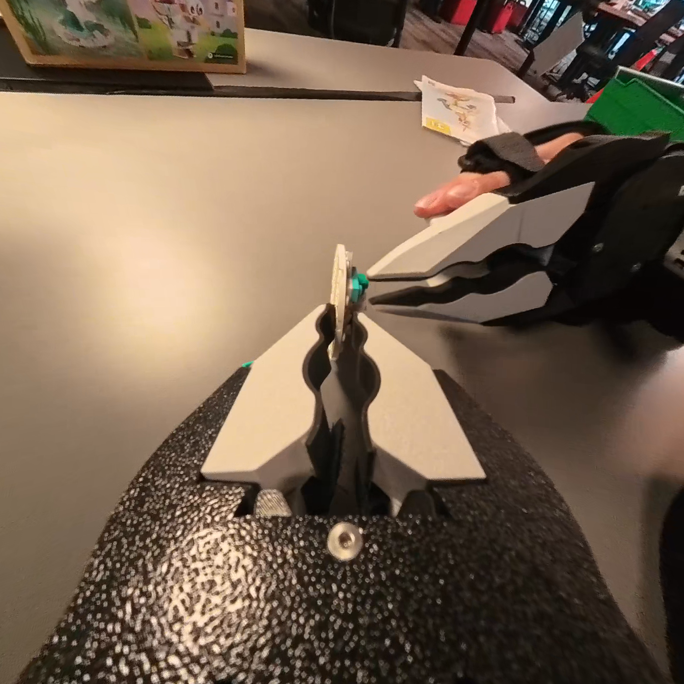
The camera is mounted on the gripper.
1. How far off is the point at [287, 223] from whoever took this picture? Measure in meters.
It's roughly 0.229 m from the lens.
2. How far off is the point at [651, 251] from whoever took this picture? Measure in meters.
It's roughly 0.156 m from the lens.
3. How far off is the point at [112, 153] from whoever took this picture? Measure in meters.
It's roughly 0.217 m from the lens.
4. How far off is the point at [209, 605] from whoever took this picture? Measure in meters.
It's roughly 0.043 m from the lens.
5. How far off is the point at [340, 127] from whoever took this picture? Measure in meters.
It's roughly 0.327 m from the lens.
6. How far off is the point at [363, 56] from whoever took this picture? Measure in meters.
It's roughly 0.455 m from the lens.
